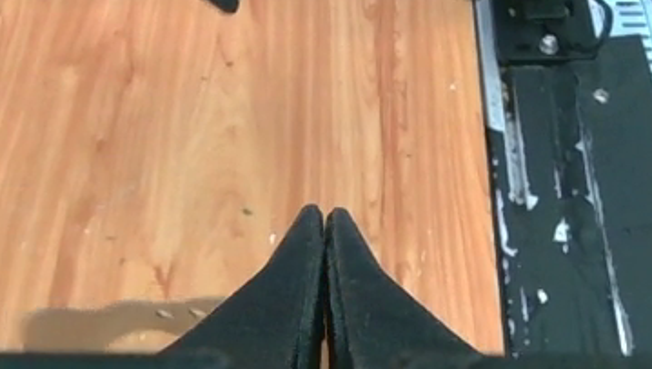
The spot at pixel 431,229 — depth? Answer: About 19.4 in
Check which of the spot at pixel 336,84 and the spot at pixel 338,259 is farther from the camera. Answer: The spot at pixel 336,84
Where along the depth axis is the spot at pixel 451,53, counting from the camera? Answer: About 21.8 in
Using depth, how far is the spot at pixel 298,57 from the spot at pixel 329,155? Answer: About 3.3 in
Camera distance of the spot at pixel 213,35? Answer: About 22.6 in
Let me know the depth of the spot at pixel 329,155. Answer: About 20.5 in
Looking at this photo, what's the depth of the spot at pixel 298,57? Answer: About 22.0 in
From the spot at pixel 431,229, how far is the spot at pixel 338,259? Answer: About 15.1 in
